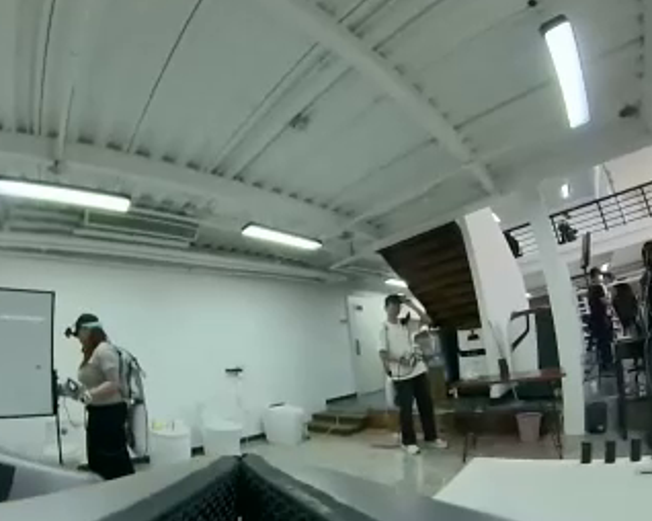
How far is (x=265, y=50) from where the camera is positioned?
1.84m

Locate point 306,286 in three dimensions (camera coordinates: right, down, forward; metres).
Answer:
(-0.333, 0.450, 5.509)

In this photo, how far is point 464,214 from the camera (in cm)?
416.9

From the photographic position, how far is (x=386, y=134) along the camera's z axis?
9.552 ft

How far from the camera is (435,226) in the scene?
4509mm

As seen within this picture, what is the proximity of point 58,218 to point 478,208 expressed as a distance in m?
5.08

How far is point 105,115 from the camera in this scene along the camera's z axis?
6.209 feet

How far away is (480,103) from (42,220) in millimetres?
4541

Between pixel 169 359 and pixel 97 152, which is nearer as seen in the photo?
pixel 97 152

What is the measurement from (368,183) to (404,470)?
9.990ft

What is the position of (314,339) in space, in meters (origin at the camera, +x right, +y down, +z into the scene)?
(-0.163, 1.341, 5.226)

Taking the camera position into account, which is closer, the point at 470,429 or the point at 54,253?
the point at 54,253

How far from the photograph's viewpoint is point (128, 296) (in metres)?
3.23

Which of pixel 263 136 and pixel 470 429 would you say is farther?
pixel 470 429

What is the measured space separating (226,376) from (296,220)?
2.28 m

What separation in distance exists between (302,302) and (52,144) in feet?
14.01

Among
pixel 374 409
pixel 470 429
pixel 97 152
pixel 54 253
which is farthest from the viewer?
pixel 374 409

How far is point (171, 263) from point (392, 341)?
2.97 meters

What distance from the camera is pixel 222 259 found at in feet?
13.21

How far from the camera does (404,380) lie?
10.764ft

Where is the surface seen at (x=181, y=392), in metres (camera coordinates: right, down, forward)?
(-1.727, 1.637, 3.291)

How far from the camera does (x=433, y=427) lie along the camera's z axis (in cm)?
326.0

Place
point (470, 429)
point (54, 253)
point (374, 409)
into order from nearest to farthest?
1. point (54, 253)
2. point (470, 429)
3. point (374, 409)
